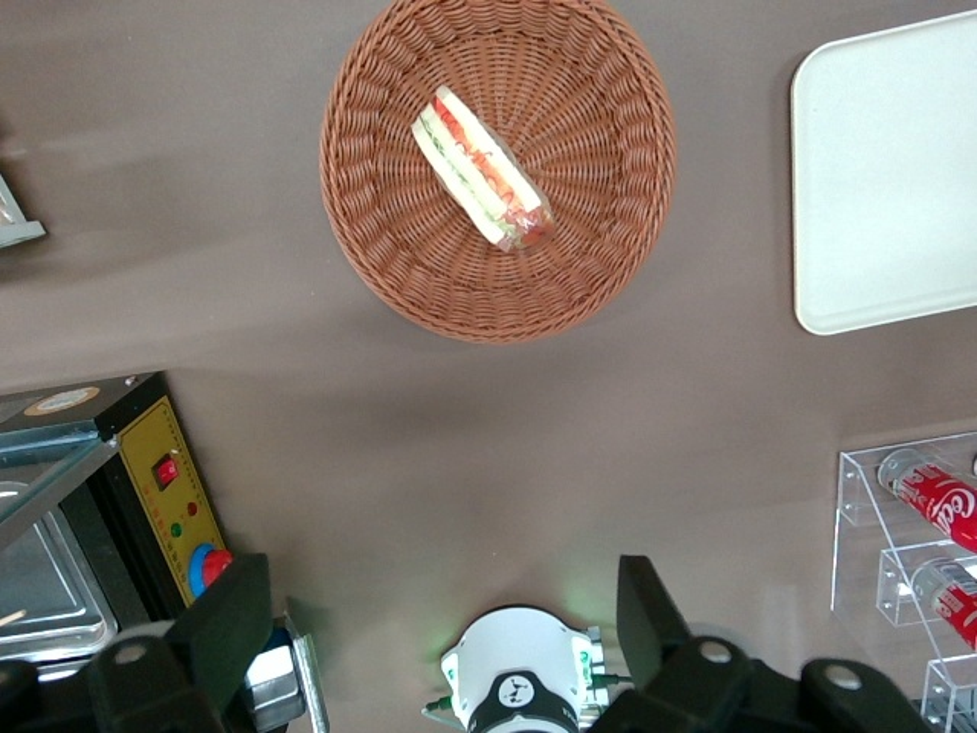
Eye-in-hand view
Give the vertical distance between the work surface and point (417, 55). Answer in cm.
It's 1.8 centimetres up.
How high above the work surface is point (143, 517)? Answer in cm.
Its height is 11.4 centimetres.
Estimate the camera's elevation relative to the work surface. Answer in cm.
The camera is at 57.1 centimetres.
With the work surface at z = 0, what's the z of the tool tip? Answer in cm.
The tips are 43.7 centimetres up.
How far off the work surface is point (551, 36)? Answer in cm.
Its height is 2.2 centimetres.
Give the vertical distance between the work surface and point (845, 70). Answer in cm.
It's 0.0 centimetres up.
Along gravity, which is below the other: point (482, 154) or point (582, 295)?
Point (582, 295) is lower.
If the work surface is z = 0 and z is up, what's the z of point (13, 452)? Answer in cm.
Its height is 12.7 centimetres.
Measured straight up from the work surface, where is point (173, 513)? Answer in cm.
It's 7.5 centimetres up.
